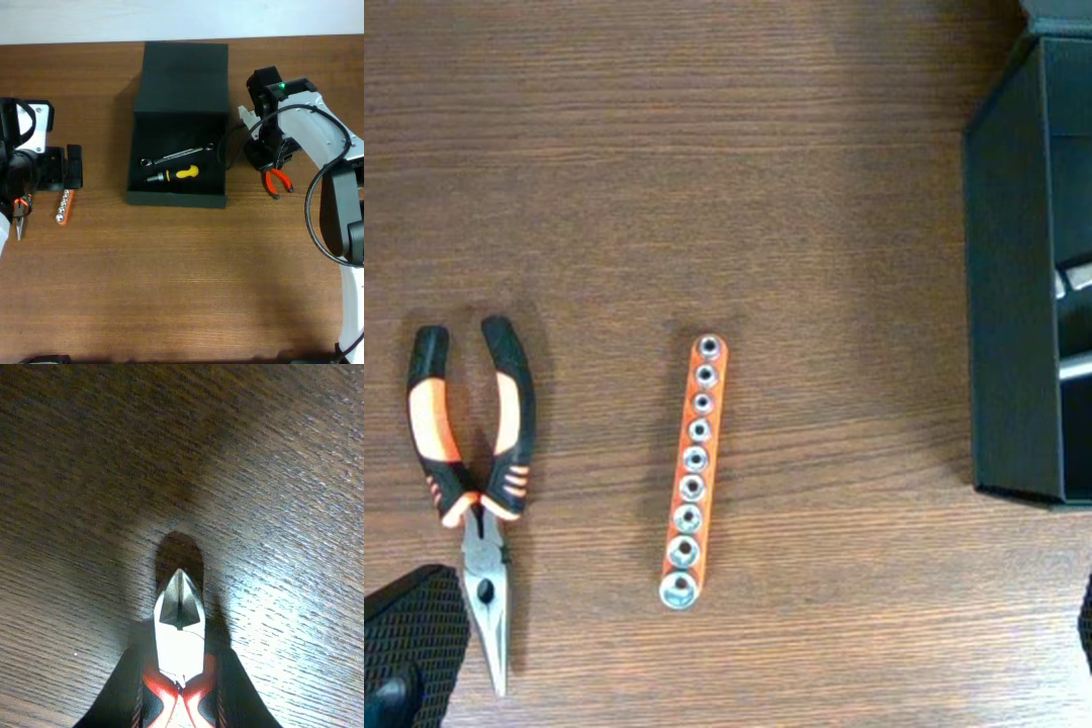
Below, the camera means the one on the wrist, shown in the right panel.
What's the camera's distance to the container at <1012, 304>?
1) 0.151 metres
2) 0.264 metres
2
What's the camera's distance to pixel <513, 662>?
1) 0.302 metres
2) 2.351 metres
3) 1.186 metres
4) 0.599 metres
1
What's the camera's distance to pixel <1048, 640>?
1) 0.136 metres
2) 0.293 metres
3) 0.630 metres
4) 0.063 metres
2
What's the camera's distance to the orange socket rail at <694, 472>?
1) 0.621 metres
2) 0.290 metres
2
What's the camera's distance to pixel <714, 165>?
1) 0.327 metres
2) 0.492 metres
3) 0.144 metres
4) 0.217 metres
1
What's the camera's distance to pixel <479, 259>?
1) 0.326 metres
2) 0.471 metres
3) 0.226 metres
1
